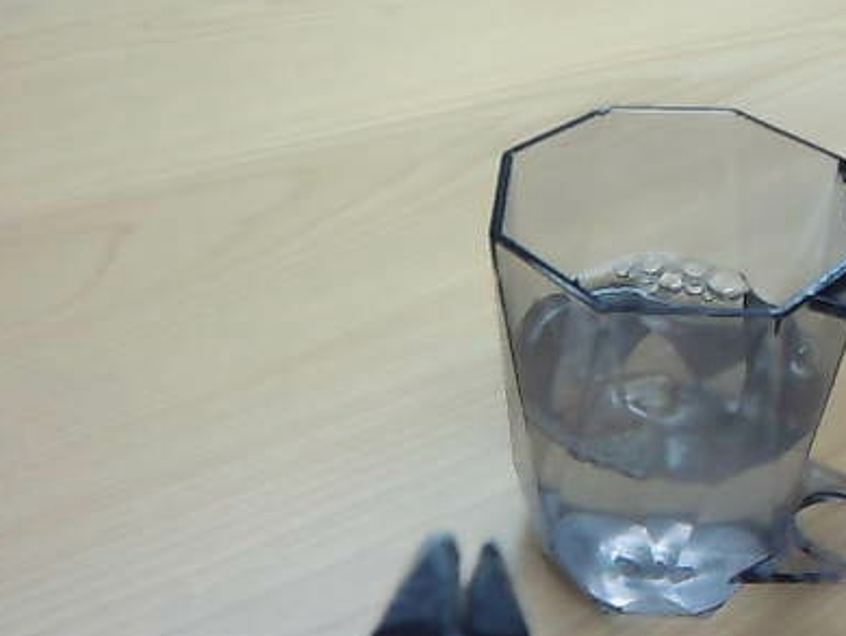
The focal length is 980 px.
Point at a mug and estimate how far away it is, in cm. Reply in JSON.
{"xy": [716, 357], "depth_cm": 18.6}
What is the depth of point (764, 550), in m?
0.229
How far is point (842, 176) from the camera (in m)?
0.218
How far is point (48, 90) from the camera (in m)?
0.462
